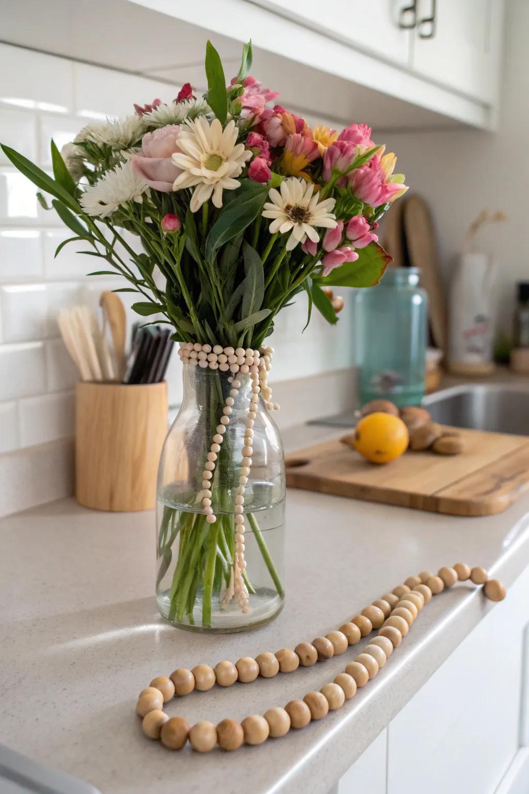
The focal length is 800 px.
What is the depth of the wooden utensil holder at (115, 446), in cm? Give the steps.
Opposite edges: (120, 383), (120, 512)
Real size ≈ 17.2 cm
Apparent size = 512 - 383 = 129 px
Depth = focal length × real size / apparent size = 800 × 17.2 / 129 = 106.7 cm
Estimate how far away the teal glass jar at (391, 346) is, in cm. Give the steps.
Opposite edges: (400, 268), (400, 408)
Real size ≈ 31.9 cm
Apparent size = 408 - 268 = 140 px
Depth = focal length × real size / apparent size = 800 × 31.9 / 140 = 182.3 cm
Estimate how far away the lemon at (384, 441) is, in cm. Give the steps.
Opposite edges: (354, 438), (409, 438)
Real size ≈ 8.7 cm
Apparent size = 409 - 354 = 55 px
Depth = focal length × real size / apparent size = 800 × 8.7 / 55 = 126.5 cm
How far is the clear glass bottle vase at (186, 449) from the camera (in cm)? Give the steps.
Opposite edges: (220, 371), (220, 631)
Real size ≈ 23.8 cm
Apparent size = 631 - 371 = 260 px
Depth = focal length × real size / apparent size = 800 × 23.8 / 260 = 73.2 cm
